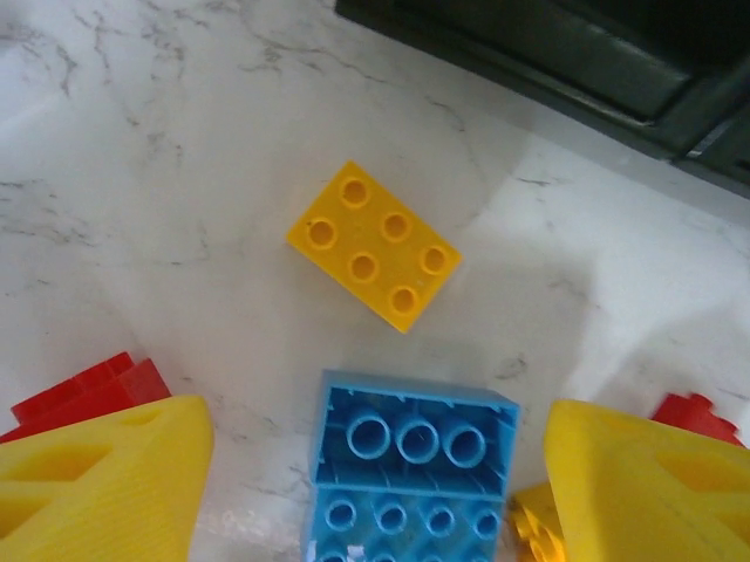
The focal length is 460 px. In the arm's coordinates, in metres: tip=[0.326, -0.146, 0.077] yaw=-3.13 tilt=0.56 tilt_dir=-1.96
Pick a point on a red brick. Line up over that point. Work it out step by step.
Red brick: at (82, 392)
Going straight down, the gripper lands at: (342, 373)
Gap right in the picture ≈ -0.071 m
Gap up in the picture ≈ -0.002 m
Picture right, in the arm's axes = (cos(yaw), sin(yaw)) = (cos(-3.13), sin(-3.13)) = (-1.000, -0.012)
Picture up, in the arm's axes = (-sin(yaw), cos(yaw)) = (0.012, -1.000)
Move = gap right × picture right + gap up × picture up = -0.071 × (-1.000, -0.012) + (-0.002) × (0.012, -1.000) = (0.071, 0.003) m
Goal = tip + move = (0.326, -0.146) + (0.071, 0.003) = (0.397, -0.143) m
Length of the move = √(0.071² + 0.003²) = 0.071 m
Lined up before the move (within 0.02 m)? 0.071 ≥ 0.02, so no
